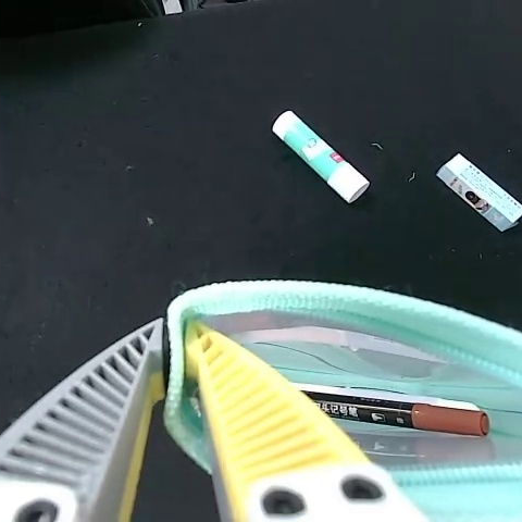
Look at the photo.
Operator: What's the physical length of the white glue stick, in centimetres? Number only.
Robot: 6.9
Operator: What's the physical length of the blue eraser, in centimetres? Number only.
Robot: 5.1
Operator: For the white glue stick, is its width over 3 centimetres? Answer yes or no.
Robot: No.
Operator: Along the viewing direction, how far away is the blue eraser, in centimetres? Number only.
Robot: 29.0
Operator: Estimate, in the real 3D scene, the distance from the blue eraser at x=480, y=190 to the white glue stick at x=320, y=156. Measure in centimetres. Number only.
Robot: 9.4
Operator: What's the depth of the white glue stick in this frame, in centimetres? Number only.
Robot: 29.6
